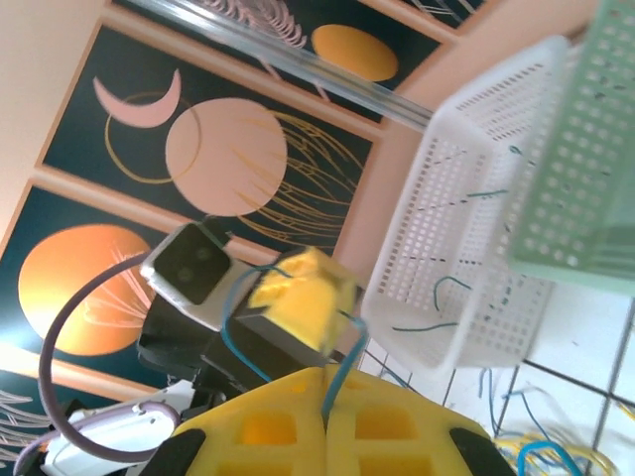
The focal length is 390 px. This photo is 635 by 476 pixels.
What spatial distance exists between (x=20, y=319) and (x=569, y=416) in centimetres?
89.4

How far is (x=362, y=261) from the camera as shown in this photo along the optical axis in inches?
34.68

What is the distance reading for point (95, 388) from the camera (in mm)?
778

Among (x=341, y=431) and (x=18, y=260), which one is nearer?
(x=341, y=431)

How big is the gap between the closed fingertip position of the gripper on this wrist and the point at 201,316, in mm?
174

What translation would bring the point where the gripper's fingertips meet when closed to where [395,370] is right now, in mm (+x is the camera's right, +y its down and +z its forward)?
(127, 177, 551)

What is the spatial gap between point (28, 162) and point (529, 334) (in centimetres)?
88.7

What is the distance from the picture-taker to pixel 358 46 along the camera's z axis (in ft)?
2.42

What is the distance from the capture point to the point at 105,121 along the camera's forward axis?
77.9 cm

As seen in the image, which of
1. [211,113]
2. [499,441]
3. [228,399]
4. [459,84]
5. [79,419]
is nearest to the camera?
[228,399]

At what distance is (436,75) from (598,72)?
1.392ft

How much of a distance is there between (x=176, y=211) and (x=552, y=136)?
68.3 centimetres

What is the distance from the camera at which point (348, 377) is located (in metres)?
0.08

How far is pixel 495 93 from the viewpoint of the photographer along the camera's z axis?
18.74 inches

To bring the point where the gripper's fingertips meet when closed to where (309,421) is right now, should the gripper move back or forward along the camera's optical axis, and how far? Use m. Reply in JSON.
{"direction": "back", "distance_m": 0.027}

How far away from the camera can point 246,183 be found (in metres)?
0.84

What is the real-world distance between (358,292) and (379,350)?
54.2 cm

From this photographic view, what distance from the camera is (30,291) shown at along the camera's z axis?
753mm

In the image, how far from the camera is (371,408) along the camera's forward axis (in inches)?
2.78

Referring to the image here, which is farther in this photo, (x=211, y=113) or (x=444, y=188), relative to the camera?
(x=211, y=113)

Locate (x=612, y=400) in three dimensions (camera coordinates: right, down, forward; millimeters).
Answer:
(229, 123, 301)

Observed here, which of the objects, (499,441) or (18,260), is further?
(18,260)

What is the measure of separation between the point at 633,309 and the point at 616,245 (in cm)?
6.1

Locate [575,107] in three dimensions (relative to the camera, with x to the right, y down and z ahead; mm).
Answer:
(232, -121, 348)

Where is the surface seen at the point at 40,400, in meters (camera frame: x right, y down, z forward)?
(-0.543, 0.310, 0.760)

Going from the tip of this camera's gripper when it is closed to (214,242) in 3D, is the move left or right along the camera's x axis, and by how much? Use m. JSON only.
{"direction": "left", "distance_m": 0.069}

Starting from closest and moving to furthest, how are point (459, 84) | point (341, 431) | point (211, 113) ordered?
point (341, 431)
point (459, 84)
point (211, 113)
